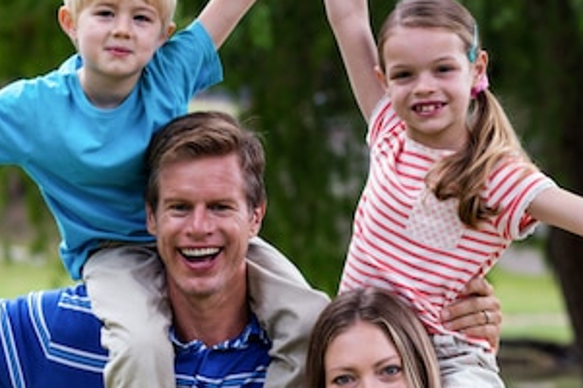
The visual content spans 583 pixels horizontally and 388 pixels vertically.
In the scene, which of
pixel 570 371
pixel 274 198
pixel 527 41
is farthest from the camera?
pixel 570 371

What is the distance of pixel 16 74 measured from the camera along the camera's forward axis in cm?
788

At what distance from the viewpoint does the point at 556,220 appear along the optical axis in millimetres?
2689

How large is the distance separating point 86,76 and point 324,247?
496 centimetres

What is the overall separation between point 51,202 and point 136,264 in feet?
0.74

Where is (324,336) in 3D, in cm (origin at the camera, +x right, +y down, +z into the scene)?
(5, 22, 274)

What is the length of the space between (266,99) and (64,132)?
16.7 feet

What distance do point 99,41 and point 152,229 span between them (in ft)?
1.00

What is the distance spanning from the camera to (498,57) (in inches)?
367

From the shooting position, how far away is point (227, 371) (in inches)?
112

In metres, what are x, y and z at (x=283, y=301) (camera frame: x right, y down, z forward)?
(-0.01, 0.17, 2.86)

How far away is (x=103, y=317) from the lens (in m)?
2.78

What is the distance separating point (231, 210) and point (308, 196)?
16.7 ft

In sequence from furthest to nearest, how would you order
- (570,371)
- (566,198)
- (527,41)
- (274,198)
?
(570,371), (527,41), (274,198), (566,198)

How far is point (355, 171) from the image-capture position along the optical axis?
801 cm

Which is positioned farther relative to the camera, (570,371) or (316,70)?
(570,371)

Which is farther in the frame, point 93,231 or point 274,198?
point 274,198

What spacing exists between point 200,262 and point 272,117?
5.10m

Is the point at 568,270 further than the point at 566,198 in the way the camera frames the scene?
Yes

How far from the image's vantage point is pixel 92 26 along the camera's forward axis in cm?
282

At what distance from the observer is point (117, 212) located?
114 inches

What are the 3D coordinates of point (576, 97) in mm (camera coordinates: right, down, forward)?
(1477, -498, 9286)

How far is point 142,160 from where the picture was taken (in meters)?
2.83
